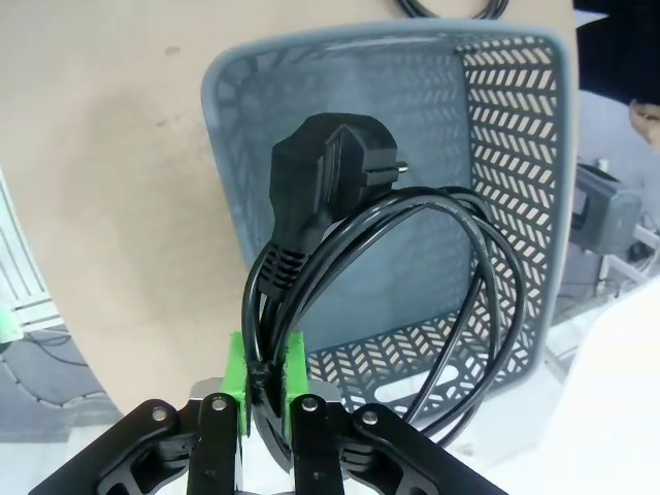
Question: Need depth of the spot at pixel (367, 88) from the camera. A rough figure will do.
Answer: approx. 29 cm

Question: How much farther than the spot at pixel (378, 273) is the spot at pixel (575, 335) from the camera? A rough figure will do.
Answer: approx. 130 cm

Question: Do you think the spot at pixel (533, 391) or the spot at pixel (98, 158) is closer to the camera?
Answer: the spot at pixel (98, 158)

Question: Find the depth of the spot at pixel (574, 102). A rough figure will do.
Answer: approx. 20 cm

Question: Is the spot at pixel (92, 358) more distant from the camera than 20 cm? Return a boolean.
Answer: true

